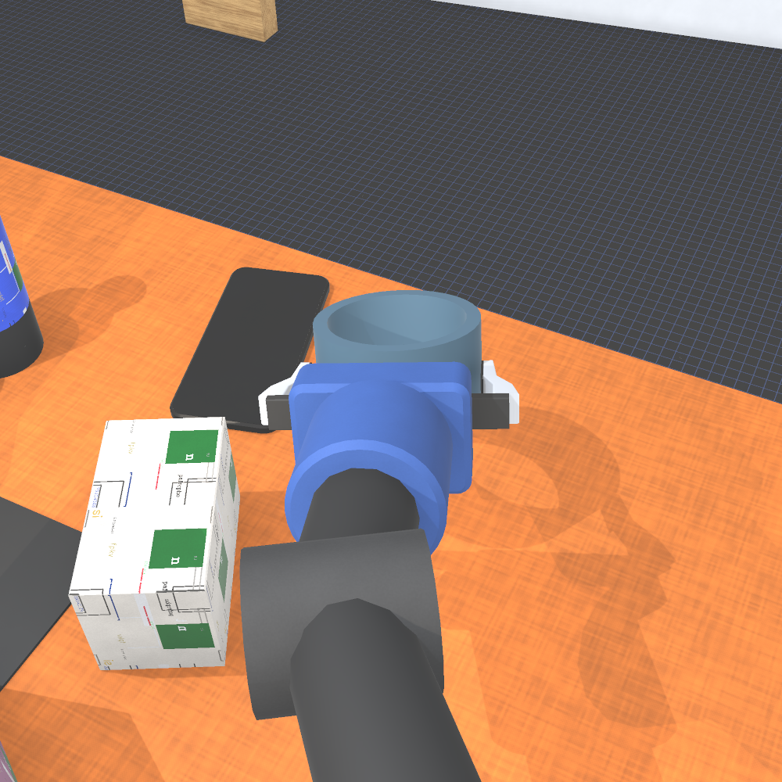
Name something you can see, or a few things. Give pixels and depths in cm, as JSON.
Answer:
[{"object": "box", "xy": [159, 545], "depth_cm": 53.8}]

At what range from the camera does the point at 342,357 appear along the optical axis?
53.9 cm

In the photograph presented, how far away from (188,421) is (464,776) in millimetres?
357

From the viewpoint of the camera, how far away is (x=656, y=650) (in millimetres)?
576

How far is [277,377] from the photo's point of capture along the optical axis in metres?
0.716

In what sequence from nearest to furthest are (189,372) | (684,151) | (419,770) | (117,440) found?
(419,770) < (117,440) < (189,372) < (684,151)

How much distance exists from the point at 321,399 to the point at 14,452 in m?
0.295

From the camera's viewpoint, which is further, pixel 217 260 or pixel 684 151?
pixel 684 151

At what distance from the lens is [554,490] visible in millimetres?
654

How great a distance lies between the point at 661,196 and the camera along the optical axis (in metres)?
2.426

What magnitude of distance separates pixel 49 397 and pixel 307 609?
0.435m

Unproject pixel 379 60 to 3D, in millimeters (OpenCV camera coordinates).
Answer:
(-31, -911, 2886)

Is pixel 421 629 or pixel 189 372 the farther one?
pixel 189 372

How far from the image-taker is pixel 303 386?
48.3 centimetres

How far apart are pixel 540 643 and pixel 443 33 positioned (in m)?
2.675

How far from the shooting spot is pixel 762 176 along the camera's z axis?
2.475 meters

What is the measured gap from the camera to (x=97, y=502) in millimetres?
558

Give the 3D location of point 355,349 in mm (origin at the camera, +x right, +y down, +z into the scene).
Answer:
(-18, -21, 532)
